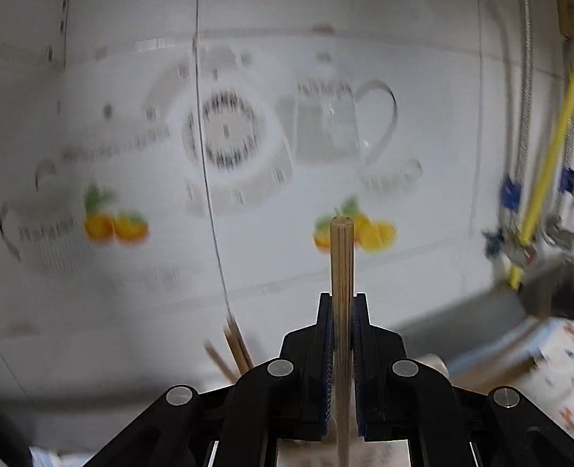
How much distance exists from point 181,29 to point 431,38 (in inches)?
10.26

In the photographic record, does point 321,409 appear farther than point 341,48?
No

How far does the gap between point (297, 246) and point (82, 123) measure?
0.795 ft

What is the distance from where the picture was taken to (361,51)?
27.8cm

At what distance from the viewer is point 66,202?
25.4 cm

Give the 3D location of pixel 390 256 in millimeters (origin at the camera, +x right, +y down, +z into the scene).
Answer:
(123, 28, 376)

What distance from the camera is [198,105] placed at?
0.262m

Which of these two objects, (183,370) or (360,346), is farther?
(183,370)

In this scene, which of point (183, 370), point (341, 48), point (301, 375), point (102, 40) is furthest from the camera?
point (183, 370)

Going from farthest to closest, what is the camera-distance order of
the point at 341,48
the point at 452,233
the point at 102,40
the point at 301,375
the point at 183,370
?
the point at 452,233 > the point at 183,370 > the point at 341,48 > the point at 102,40 > the point at 301,375

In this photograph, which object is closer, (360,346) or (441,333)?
(360,346)

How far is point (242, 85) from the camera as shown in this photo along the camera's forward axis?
265mm

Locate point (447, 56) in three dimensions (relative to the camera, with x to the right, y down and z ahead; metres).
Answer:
(0.175, -0.204, 0.301)

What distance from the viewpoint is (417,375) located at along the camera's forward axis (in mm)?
74

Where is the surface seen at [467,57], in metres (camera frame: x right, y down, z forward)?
(0.209, -0.212, 0.307)

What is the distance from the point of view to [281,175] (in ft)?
1.000

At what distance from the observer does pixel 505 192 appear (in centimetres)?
37.9

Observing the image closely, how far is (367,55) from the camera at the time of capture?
281mm

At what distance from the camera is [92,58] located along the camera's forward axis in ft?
0.712

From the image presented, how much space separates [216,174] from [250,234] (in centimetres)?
6.7

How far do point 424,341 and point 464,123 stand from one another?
0.298 meters

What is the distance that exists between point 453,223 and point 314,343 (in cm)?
36.5

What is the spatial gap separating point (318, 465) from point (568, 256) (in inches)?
24.69
